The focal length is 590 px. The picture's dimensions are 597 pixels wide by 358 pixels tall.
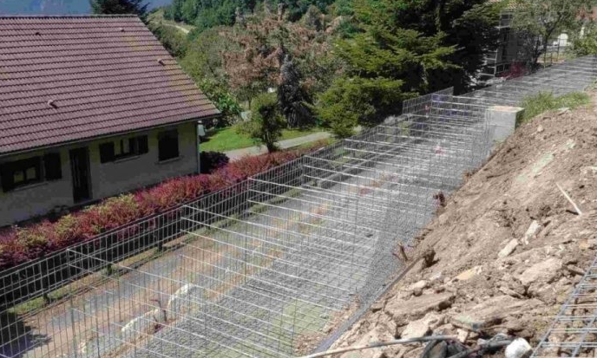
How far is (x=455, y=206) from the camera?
1077 cm

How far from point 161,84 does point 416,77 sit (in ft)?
30.5

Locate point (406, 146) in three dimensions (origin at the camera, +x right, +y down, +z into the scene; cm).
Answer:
(233, -71, 1286)

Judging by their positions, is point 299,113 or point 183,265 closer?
point 183,265

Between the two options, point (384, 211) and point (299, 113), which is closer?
point (384, 211)

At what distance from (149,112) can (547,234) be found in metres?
12.5

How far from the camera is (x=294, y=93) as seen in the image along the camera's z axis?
96.4ft

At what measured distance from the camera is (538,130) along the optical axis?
37.8ft

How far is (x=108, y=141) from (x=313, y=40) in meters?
19.4

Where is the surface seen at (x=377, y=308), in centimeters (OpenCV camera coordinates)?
(96, 157, 721)

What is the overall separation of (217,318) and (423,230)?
13.7 ft

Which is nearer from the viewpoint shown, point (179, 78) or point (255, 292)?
point (255, 292)

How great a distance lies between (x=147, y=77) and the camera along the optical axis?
18.1 meters

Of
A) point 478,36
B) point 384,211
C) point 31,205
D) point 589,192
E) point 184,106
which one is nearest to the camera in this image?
point 589,192

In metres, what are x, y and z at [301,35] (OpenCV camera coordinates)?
(0.16, -7.57, 31.44)

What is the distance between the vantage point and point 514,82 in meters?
16.8

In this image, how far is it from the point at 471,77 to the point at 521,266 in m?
18.6

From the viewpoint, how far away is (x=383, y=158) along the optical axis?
40.9 feet

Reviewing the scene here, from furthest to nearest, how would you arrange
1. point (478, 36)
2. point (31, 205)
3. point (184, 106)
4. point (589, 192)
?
point (478, 36) > point (184, 106) > point (31, 205) > point (589, 192)

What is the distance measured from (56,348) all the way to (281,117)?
13492 millimetres

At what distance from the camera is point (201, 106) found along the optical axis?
18431 mm

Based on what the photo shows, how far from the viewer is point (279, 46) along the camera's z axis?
99.0 feet

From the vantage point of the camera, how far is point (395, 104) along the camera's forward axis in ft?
70.5
